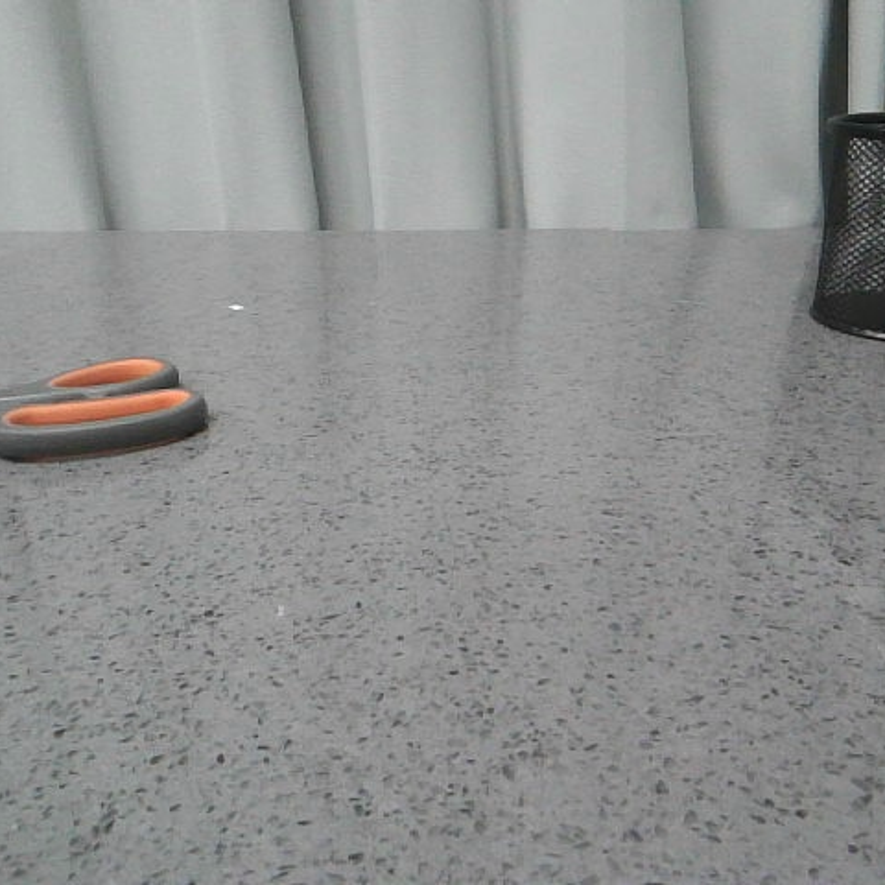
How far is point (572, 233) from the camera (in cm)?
67.8
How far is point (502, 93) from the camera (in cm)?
69.7
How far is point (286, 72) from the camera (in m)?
0.636
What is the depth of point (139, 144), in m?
0.695
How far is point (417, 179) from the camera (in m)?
0.660
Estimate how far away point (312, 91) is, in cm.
68.4
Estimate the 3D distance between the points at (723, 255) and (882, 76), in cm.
16.5
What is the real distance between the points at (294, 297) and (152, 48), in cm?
20.7
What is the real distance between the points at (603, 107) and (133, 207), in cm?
37.0
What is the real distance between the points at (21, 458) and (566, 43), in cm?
47.7
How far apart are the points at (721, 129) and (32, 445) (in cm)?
56.3
